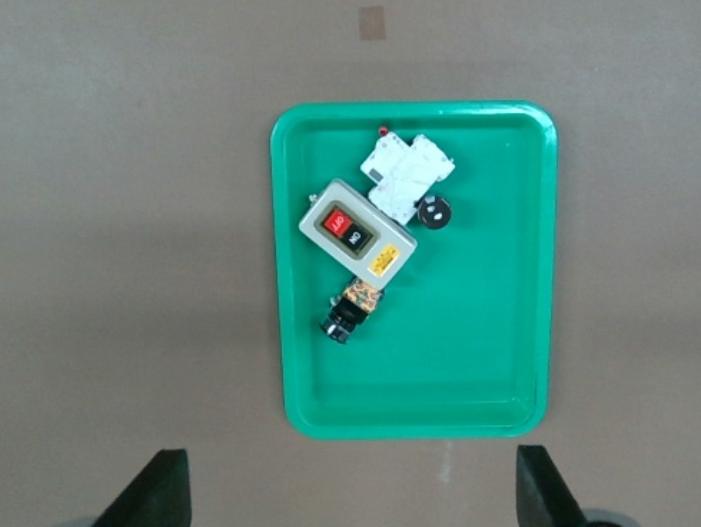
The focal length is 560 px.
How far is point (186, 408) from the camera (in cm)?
59.2
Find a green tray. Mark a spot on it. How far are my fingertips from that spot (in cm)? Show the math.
Where the fingertips would meet: pixel (356, 458), depth ≈ 16.4 cm
Green tray: pixel (448, 363), depth ≈ 57.9 cm
Ahead = object depth - fingertip depth = 57.9 - 16.4 = 41.5 cm
Right of the fingertips ≈ 7.0 cm
Down from the fingertips ≈ 5.7 cm
Distance = sqrt(ahead^2 + right^2 + down^2) = sqrt(41.5^2 + 7.0^2 + 5.7^2) = 42.5 cm
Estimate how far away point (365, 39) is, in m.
0.520
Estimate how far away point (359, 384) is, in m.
0.585
